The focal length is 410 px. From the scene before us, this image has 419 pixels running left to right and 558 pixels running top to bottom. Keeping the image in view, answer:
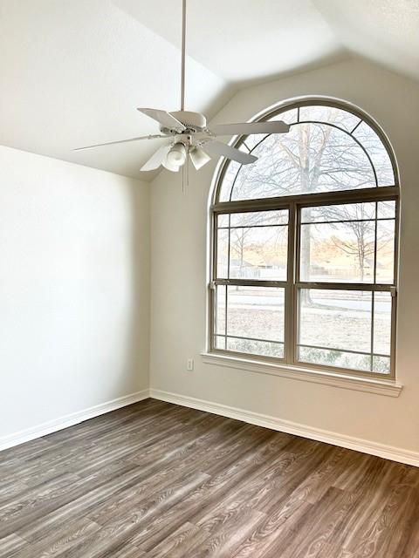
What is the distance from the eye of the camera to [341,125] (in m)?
3.54

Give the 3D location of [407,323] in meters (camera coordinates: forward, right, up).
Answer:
(3.16, 1.53, -0.35)

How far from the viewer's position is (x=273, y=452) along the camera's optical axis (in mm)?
3338

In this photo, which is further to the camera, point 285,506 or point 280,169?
point 280,169

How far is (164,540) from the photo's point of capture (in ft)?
7.38

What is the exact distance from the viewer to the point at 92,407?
160 inches

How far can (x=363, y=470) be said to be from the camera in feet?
9.97

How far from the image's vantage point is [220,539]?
2.26 m

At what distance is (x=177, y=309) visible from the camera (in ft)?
14.7

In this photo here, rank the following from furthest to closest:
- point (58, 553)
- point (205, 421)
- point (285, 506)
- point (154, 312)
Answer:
1. point (154, 312)
2. point (205, 421)
3. point (285, 506)
4. point (58, 553)

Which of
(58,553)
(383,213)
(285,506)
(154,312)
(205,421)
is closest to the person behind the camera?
(58,553)

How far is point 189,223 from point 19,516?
2918 millimetres

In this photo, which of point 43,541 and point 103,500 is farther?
point 103,500

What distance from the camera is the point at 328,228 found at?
3.60 metres

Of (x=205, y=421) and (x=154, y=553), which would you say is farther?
(x=205, y=421)

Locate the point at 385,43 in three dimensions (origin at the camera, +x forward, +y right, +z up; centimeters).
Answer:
(246, 106, 143)

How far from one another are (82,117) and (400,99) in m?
2.55

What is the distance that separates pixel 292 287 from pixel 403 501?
184cm

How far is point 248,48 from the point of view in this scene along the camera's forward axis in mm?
3150

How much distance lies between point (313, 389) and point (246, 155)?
7.24 ft

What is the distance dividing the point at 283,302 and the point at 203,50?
2244 millimetres

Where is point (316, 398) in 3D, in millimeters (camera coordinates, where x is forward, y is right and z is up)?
(3596, 944, -1059)

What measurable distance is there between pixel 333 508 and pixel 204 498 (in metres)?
0.82
